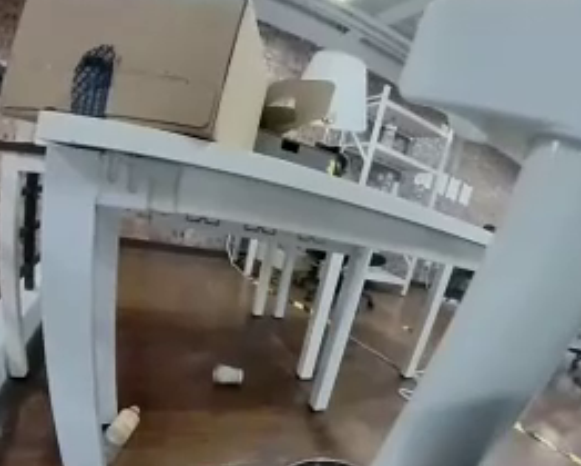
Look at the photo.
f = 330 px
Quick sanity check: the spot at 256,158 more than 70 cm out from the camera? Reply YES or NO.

NO

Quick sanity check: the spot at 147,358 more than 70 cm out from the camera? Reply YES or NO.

YES

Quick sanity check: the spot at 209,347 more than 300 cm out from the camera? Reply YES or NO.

NO

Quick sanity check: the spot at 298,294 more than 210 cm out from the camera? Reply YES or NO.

YES

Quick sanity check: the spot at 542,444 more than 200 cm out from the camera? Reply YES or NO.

NO

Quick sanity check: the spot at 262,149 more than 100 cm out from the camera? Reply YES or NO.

NO

